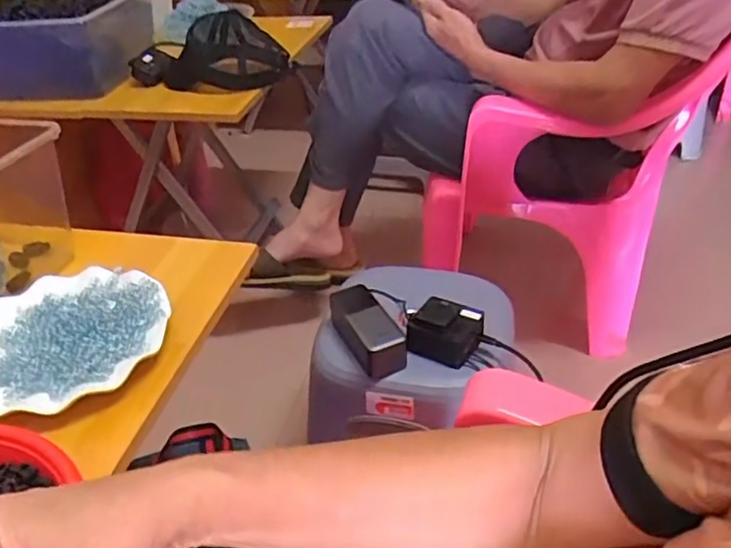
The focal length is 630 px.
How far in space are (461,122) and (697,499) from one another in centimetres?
97.1

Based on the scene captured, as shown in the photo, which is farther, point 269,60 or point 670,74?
point 269,60

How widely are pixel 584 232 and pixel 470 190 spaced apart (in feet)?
0.75

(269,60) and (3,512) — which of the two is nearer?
(3,512)

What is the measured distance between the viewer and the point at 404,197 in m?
1.91

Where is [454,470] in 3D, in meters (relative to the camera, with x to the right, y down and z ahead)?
(0.048, 0.106, 0.345)

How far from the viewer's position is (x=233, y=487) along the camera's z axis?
0.31 meters

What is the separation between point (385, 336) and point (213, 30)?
0.67 meters

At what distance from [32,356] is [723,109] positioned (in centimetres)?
231.6

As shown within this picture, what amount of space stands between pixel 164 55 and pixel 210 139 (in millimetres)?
416

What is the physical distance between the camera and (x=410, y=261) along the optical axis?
64.18 inches

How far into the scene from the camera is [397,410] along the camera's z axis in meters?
0.81

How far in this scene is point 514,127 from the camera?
1.00m

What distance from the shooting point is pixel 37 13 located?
1.05 metres

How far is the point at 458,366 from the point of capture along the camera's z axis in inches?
31.80

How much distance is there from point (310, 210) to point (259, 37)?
1.099ft

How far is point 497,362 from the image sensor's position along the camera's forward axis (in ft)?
2.73

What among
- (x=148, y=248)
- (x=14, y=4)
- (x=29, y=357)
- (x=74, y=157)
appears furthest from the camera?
(x=74, y=157)

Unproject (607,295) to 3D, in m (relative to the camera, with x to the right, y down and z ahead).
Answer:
(0.459, 0.041, 1.233)

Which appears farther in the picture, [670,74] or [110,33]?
[110,33]

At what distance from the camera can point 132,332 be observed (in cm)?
53.5

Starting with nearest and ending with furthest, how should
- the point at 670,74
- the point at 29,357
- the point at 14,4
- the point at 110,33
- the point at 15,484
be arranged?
the point at 15,484, the point at 29,357, the point at 670,74, the point at 14,4, the point at 110,33

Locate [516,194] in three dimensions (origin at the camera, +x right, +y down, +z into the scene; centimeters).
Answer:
(26.1, -13.9, 111.7)
